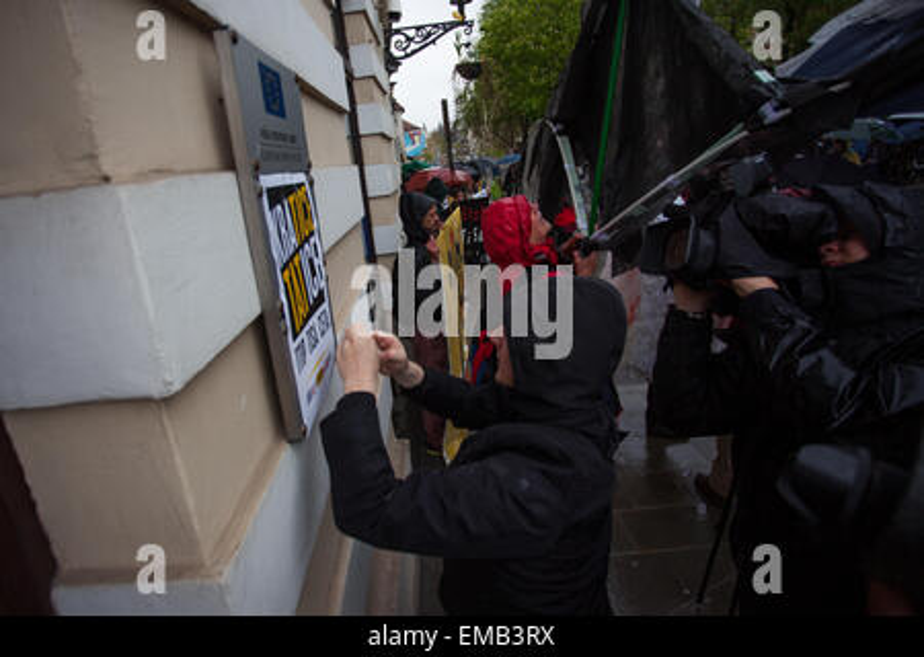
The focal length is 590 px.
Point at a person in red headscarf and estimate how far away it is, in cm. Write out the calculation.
Position in the image: (512, 249)
Opposite edges: (479, 382), (532, 204)
Span in pixels = √((532 − 479)² + (382 − 204)²) = 186 px
Actual span ≈ 66.6 cm
Depth = focal length × actual span ÷ span in pixels = 590 × 66.6 ÷ 186 = 211.3 cm
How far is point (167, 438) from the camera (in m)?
0.661
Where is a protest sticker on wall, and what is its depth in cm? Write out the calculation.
Position in the image: (300, 284)
Opposite edges: (284, 173), (311, 426)
Span in pixels = √((311 − 284)² + (426 − 173)²) = 254 px
Actual span ≈ 42.6 cm
Depth = focal length × actual span ÷ span in pixels = 590 × 42.6 ÷ 254 = 99.0 cm
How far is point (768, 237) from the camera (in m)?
1.198
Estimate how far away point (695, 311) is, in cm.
131.2
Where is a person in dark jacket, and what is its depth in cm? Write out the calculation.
Position in the image: (497, 471)
Opposite edges: (366, 540), (621, 352)
Span in pixels = √((621 − 366)² + (540 − 352)²) = 317 px
Actual span ≈ 51.2 cm
Depth = focal length × actual span ÷ span in pixels = 590 × 51.2 ÷ 317 = 95.3 cm
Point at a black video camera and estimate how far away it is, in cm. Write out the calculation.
Position in the image: (756, 214)
Opposite edges: (643, 241), (830, 208)
Span in pixels = √((830 − 643)² + (241 − 208)²) = 190 px
Actual span ≈ 38.5 cm
Depth = focal length × actual span ÷ span in pixels = 590 × 38.5 ÷ 190 = 119.6 cm
